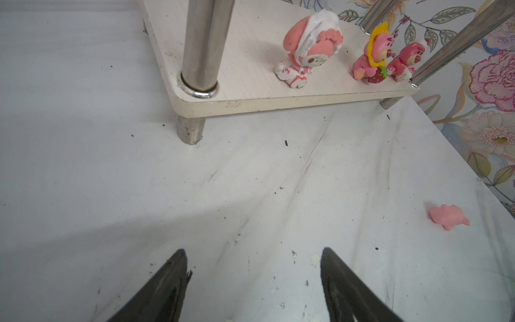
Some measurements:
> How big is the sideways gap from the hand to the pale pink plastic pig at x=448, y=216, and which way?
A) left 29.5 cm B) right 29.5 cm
B
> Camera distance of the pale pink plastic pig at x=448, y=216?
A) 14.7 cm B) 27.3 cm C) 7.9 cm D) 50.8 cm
B
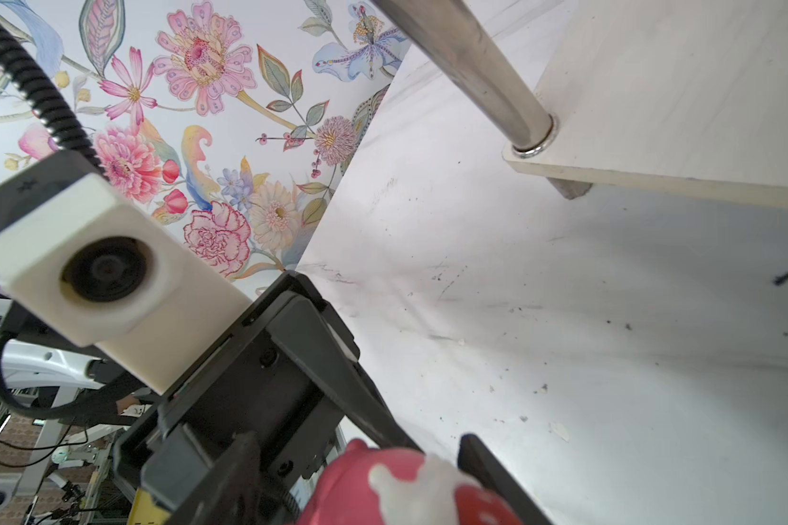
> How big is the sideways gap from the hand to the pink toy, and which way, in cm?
right 0.9 cm
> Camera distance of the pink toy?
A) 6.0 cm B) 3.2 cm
A
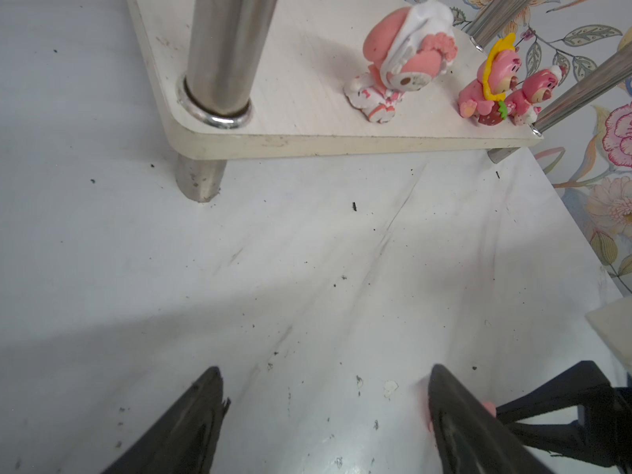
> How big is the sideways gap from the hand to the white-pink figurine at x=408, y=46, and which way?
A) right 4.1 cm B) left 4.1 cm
A
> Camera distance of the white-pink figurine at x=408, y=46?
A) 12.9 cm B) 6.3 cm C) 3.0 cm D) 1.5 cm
A
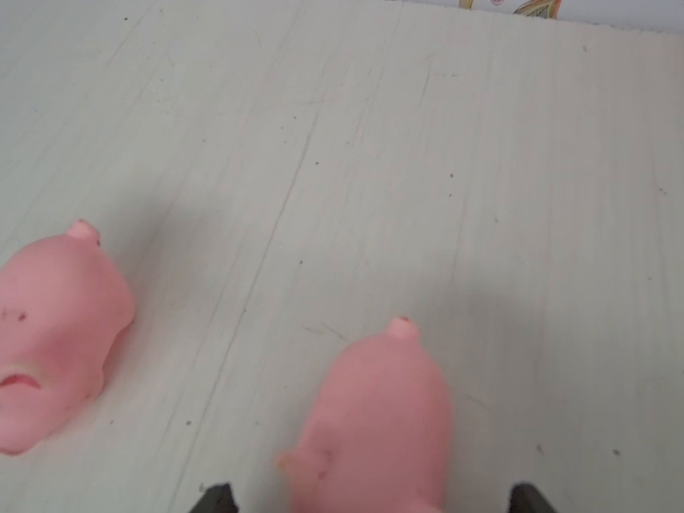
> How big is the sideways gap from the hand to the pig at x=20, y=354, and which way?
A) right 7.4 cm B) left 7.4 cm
B
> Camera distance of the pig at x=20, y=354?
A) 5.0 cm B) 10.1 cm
B
